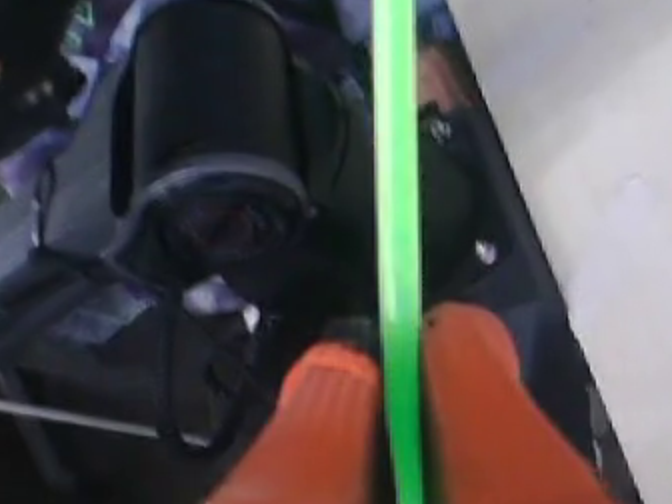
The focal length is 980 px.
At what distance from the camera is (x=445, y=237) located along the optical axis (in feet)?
1.409

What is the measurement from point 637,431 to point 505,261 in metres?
0.091

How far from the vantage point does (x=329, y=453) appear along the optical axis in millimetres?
89

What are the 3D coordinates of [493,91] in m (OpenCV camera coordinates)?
(0.079, -0.080, 0.485)

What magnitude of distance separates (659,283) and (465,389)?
31.1 cm

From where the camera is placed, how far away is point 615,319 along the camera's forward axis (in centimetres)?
39.3

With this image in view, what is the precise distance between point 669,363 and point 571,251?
0.068 m

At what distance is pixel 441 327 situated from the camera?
0.366ft

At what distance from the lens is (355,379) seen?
0.332 ft

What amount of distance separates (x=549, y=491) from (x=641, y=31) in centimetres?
39.3

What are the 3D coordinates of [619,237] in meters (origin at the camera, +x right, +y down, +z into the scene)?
(0.117, -0.006, 0.405)

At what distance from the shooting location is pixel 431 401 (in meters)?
0.095

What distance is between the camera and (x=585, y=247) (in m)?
0.415

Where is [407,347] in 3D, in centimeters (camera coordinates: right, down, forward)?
(0.7, 1.0, 10.4)

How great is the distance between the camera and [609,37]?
0.446m

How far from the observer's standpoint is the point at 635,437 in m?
0.371
